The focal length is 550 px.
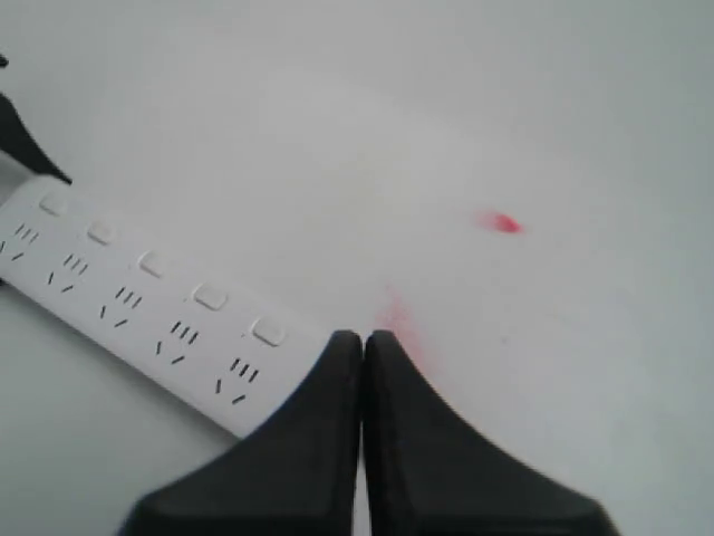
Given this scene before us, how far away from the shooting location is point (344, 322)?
1.071 ft

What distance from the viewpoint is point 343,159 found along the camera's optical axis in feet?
1.22

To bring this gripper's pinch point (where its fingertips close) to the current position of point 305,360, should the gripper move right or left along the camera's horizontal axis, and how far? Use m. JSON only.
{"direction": "left", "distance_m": 0.029}

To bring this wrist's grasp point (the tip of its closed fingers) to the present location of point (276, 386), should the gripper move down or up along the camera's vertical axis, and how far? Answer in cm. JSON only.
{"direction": "down", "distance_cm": 4.0}

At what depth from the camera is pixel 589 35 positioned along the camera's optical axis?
40.7 centimetres

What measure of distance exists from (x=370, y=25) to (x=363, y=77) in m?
0.05

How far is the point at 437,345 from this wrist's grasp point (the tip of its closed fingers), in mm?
207

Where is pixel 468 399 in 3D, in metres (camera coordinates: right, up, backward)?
(0.062, -0.086, -0.307)

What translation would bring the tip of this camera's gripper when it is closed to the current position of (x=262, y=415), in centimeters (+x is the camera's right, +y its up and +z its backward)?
(-4.9, -5.3, -16.0)

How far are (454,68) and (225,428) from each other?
0.29 meters

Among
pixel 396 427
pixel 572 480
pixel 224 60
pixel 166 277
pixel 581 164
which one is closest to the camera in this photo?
pixel 396 427

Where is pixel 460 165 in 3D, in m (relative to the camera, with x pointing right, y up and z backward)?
(0.069, 0.053, -0.367)

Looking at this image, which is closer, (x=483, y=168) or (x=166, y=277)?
(x=166, y=277)

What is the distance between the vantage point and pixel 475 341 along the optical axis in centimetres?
32.0

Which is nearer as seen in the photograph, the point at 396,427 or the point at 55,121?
the point at 396,427

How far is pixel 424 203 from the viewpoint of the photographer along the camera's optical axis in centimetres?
35.7

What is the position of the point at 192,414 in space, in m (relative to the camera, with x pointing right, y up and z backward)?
(-0.091, -0.095, -0.309)

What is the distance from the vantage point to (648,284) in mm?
329

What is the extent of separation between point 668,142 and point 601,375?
0.17m

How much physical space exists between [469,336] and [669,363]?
0.11 metres

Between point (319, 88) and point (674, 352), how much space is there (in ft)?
0.92

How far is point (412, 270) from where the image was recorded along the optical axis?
0.34m

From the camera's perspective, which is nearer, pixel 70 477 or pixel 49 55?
pixel 70 477

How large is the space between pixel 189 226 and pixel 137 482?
0.15m

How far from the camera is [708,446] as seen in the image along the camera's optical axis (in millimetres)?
293

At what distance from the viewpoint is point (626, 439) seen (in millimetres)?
296

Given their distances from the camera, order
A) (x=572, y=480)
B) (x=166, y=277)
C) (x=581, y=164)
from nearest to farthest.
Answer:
(x=572, y=480) < (x=166, y=277) < (x=581, y=164)
